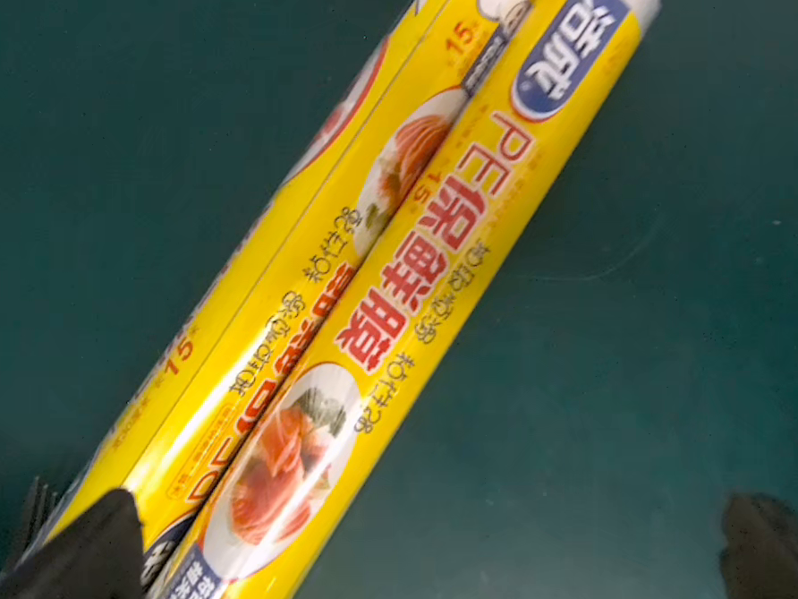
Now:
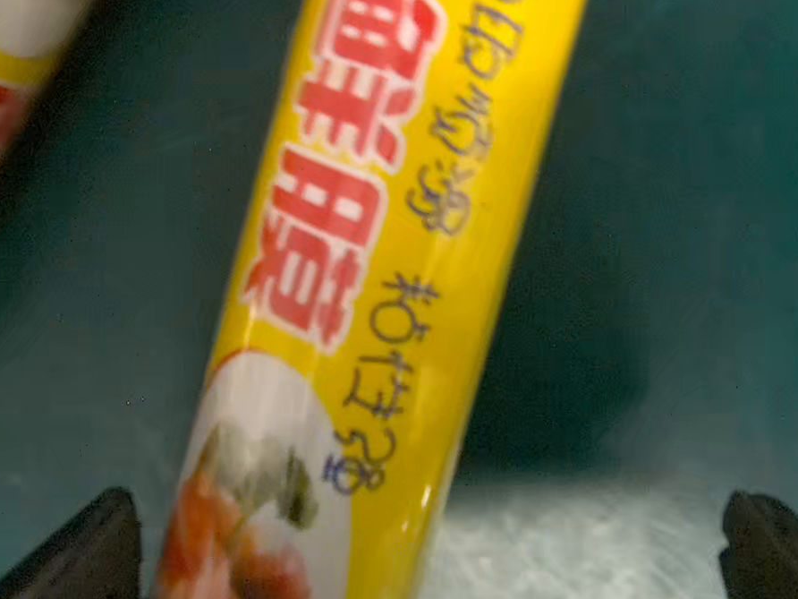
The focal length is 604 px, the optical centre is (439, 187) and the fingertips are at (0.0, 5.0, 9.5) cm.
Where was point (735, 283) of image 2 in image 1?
[696, 389]
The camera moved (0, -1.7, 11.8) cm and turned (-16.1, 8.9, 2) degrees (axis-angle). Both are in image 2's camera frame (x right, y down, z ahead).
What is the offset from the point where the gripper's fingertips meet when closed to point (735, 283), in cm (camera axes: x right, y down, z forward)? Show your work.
Same point in image 1: (696, 389)
Lens distortion: small
Without the rotation = (696, 389) rotated by (16.1, -8.9, -2) degrees = (585, 200)
Disparity in x = 585 - 735 = -150 px
Pixels from centre = 585 - 439 = 146 px
Depth = (focal length × move right - pixels from centre × move ahead) / disparity = (604 × 0 - 146 × 11.8) / (-150) = (0 - 1722.8) / (-150) = -1722.8 / (-150) = 11.5 cm
Right of the camera = (x - centre x) × depth / focal length = (735 - 439) × 11.5 / 604 = 5.6 cm
Down from the camera = (y - centre y) × depth / focal length = (283 - 187) × 11.5 / 604 = 1.8 cm
From the fingertips = (right, down, depth) - fingertips = (5.6, 1.8, 11.5) - (0.0, 5.0, 9.5) = (5.6, -3.2, 2.0) cm
Would closing now pinch that exact spot? no
